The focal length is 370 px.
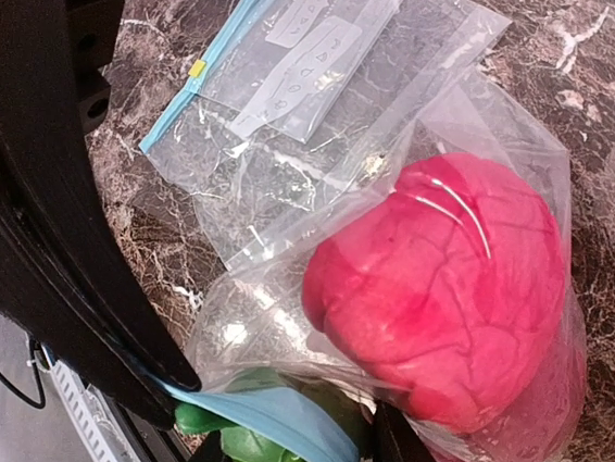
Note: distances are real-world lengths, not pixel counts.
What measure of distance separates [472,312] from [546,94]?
0.162m

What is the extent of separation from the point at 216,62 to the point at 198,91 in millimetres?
27

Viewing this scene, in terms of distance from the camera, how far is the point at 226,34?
0.861 ft

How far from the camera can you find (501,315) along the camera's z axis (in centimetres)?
7.5

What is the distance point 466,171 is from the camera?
3.40 inches

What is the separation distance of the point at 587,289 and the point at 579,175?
0.190ft

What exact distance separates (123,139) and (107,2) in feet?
0.869

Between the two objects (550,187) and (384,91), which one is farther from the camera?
(384,91)

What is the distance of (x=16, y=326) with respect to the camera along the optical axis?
14.09 inches

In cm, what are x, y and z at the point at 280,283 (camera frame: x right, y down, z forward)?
(-1.5, 3.0, 21.2)

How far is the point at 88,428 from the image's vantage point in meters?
0.273

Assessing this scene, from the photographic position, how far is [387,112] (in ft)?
0.667

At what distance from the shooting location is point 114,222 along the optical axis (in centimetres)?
29.2

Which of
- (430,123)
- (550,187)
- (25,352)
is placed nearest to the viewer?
(550,187)

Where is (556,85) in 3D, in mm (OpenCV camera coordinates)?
(139, -81, 164)

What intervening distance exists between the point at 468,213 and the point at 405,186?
0.017 metres

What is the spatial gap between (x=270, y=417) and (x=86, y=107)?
0.312 feet

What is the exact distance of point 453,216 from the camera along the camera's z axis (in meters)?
0.081

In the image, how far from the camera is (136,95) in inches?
12.33

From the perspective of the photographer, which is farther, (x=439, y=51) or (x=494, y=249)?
(x=439, y=51)

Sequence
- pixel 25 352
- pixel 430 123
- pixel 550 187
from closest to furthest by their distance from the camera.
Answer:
pixel 550 187 → pixel 430 123 → pixel 25 352

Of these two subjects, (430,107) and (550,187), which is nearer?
(550,187)

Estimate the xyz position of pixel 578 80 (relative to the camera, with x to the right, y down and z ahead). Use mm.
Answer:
(152, -84, 159)
